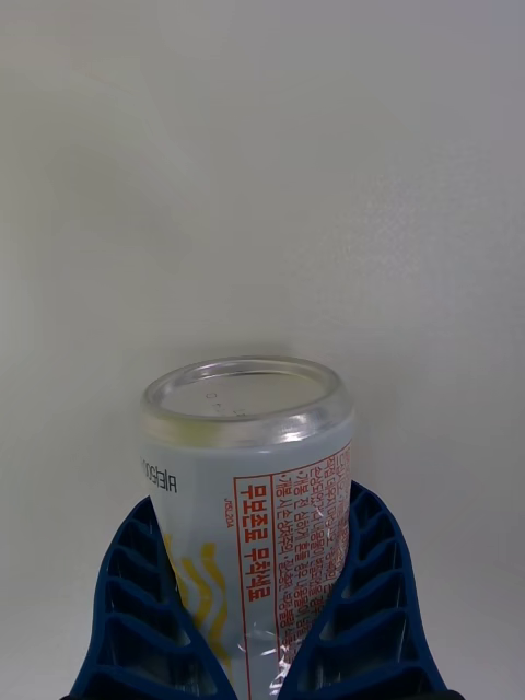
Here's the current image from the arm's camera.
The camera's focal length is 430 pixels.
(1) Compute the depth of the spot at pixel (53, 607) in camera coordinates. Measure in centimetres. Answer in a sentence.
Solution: In camera coordinates, the spot at pixel (53, 607) has a depth of 15.6 cm.
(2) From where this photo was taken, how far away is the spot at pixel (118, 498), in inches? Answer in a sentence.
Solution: The spot at pixel (118, 498) is at a depth of 5.8 in.
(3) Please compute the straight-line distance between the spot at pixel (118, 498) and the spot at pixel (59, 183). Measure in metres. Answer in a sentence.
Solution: The vector from the spot at pixel (118, 498) to the spot at pixel (59, 183) has a length of 0.105 m.
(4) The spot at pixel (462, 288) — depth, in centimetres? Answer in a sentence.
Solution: The spot at pixel (462, 288) lies at roughly 13.0 cm from the camera.
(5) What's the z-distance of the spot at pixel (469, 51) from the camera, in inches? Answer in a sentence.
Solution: The spot at pixel (469, 51) is at a depth of 4.7 in.
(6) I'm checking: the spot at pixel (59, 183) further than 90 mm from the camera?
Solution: Yes
